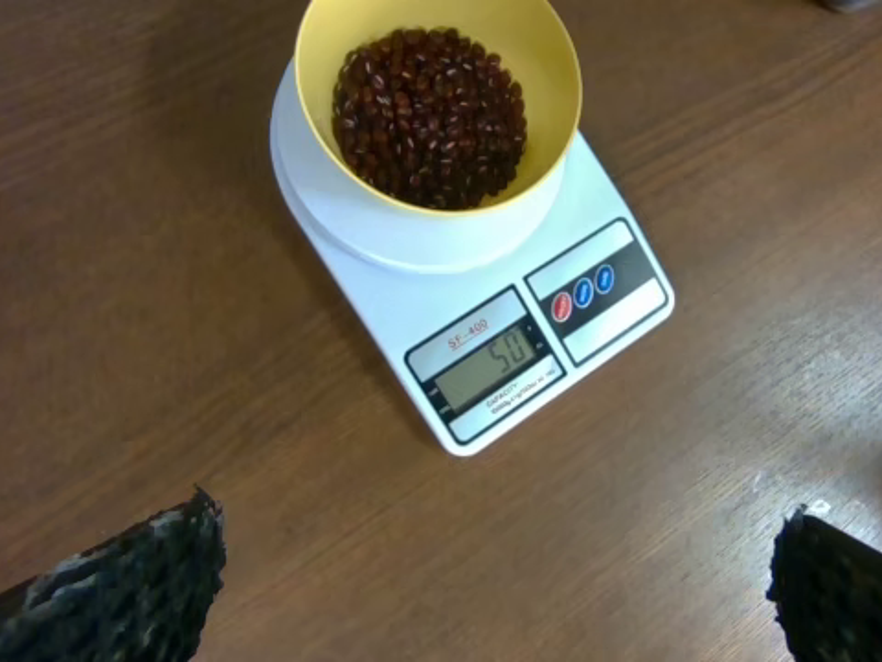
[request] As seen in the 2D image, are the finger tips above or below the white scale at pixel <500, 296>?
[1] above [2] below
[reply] 2
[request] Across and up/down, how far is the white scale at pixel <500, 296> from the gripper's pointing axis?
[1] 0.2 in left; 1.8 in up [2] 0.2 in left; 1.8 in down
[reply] 2
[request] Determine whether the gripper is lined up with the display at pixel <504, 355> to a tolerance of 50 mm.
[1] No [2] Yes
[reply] 1
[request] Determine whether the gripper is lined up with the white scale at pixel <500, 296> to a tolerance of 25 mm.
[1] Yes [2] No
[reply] 2
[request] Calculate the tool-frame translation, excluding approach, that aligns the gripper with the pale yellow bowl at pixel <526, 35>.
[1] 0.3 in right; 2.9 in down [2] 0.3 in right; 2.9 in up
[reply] 2
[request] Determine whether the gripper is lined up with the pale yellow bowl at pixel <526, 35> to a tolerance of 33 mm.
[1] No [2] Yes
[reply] 1
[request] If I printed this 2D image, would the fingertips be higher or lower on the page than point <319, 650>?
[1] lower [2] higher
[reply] 2
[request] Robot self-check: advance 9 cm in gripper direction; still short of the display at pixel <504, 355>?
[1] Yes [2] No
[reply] 1
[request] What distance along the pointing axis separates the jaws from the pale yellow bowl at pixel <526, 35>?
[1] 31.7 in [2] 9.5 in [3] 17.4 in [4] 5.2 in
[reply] 2
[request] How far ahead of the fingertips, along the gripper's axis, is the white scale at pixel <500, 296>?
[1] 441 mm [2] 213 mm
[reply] 2
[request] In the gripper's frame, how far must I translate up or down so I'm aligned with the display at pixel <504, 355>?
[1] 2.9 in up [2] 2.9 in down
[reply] 2
